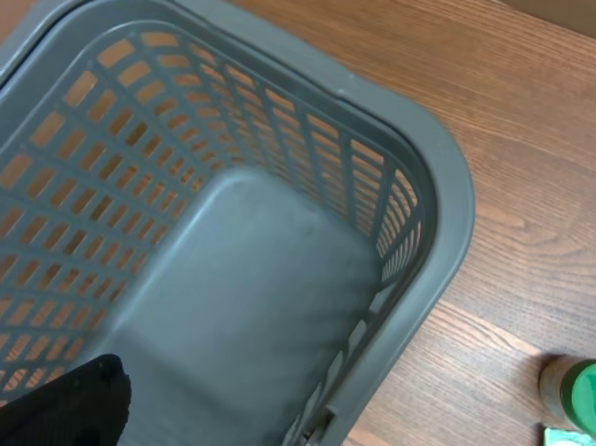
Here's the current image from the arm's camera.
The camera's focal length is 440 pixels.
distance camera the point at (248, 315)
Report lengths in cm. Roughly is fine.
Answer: ~49 cm
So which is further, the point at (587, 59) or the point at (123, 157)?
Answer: the point at (587, 59)
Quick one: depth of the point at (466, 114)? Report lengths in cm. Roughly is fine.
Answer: ~52 cm
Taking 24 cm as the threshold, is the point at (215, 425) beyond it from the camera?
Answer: yes
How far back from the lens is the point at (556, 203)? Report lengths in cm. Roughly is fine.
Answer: ~47 cm
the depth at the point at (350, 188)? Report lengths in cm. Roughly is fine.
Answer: ~37 cm
